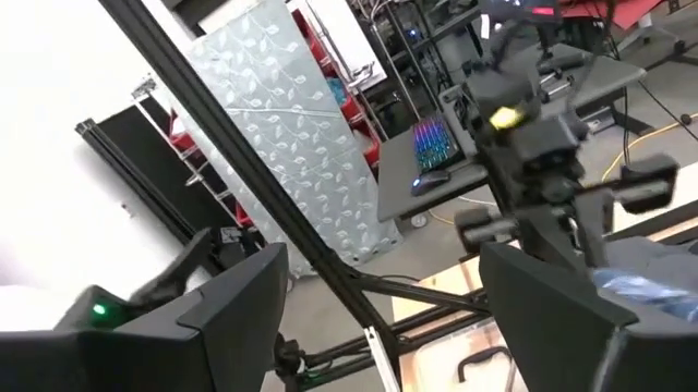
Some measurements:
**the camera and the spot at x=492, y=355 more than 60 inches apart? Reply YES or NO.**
NO

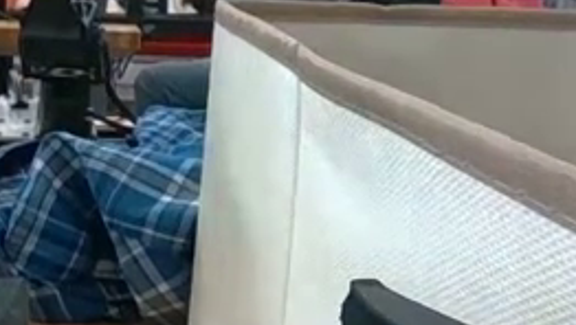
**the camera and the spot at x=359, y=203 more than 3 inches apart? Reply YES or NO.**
YES

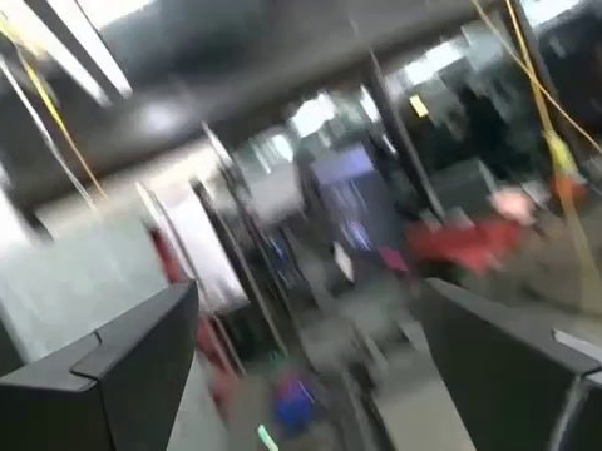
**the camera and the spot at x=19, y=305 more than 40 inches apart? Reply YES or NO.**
YES

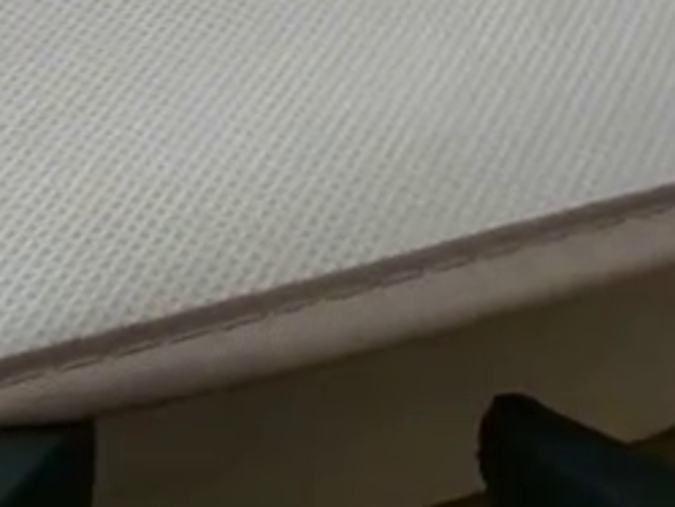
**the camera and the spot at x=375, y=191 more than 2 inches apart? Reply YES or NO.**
YES

